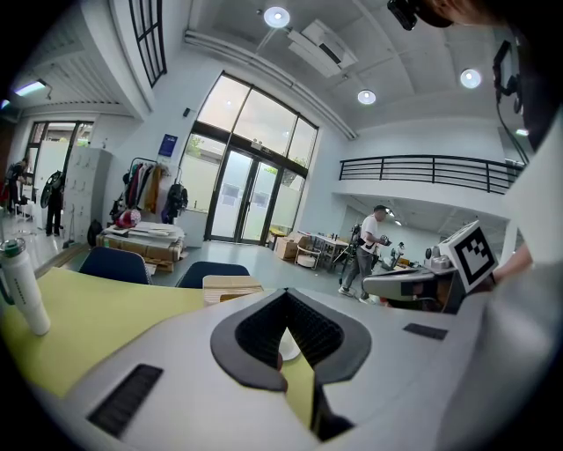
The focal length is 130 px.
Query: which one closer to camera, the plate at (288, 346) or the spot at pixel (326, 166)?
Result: The plate at (288, 346) is nearer.
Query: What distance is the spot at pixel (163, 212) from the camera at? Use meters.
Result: Approximately 2.038 m.
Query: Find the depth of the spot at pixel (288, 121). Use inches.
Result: Depth: 140.6 in.
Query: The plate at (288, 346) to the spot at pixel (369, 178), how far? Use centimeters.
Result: That's roughly 486.7 cm.
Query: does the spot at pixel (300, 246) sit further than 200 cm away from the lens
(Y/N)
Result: Y
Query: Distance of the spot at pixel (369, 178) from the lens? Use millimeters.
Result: It's about 3796 mm away.
